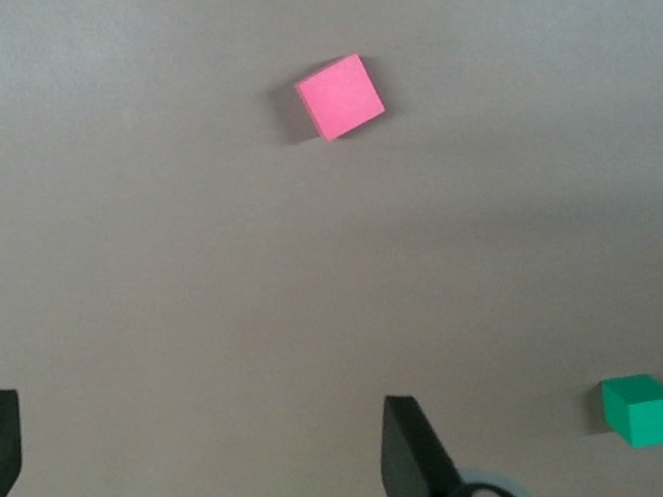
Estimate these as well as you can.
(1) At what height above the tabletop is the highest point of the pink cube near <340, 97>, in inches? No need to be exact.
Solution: 2 inches
